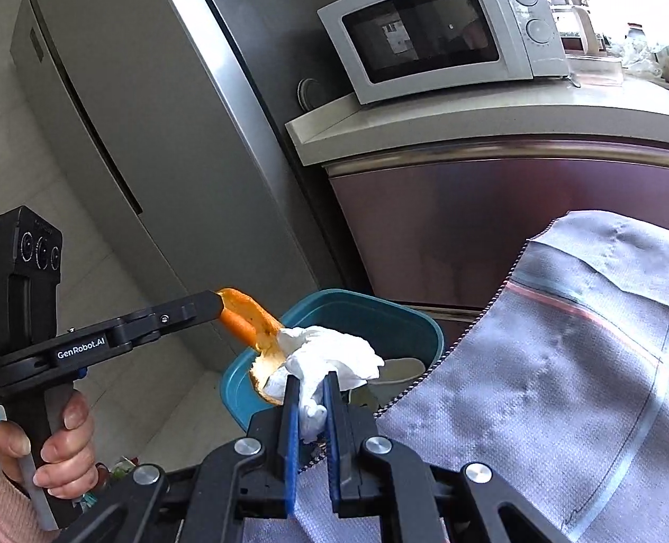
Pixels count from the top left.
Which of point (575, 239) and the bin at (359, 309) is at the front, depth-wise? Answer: point (575, 239)
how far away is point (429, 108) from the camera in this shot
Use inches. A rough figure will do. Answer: 18 inches
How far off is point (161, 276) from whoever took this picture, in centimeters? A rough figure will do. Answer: 100 centimeters
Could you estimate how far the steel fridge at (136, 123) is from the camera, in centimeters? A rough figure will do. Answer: 55 centimeters
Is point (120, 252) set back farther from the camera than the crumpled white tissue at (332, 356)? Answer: yes
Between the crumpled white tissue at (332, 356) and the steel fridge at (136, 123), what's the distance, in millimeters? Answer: 691 millimeters
